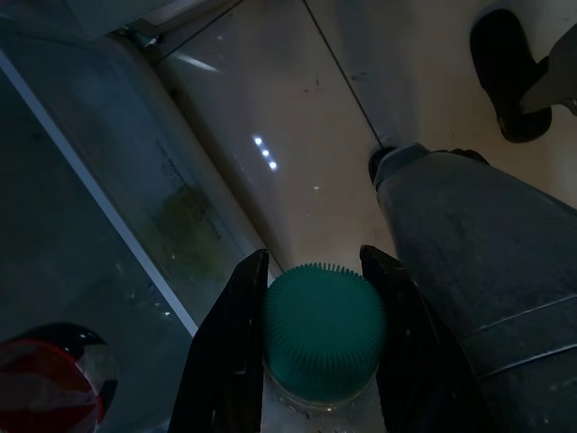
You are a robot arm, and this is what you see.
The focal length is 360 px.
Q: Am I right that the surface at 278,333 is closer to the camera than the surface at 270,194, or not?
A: Yep
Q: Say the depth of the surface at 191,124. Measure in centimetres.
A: It's about 63.3 cm away.
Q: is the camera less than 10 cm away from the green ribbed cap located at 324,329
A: Yep
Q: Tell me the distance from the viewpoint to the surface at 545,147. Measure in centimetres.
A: Looks like 59.9 cm.
